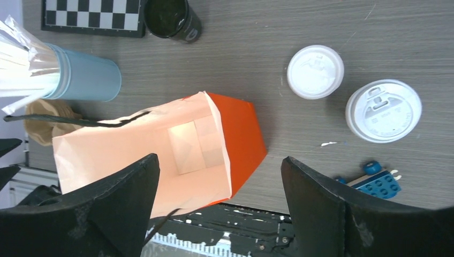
Question: For a two-finger grasp, how wide is the white lid at (316, 66) (cm)? Just the number.
Answer: 9.2

Question: Quick check: how far is the cup at (172, 21) from the white lid at (316, 66) (cm)? Just the number.
Answer: 28.9

Question: Find the depth of the white lid at (316, 66). Answer in cm. Just the number.
Answer: 39.9

